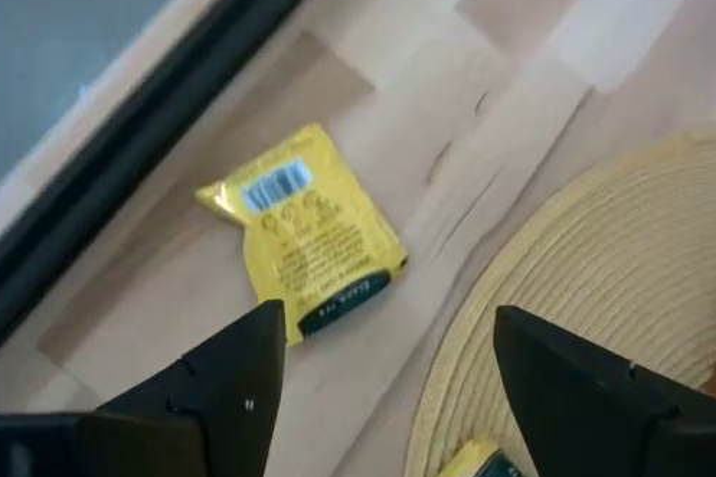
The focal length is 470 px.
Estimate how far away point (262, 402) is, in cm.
8.7
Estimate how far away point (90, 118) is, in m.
0.180
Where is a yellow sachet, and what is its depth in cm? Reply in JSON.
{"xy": [309, 231], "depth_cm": 19.1}
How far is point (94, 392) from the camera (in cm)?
18.1
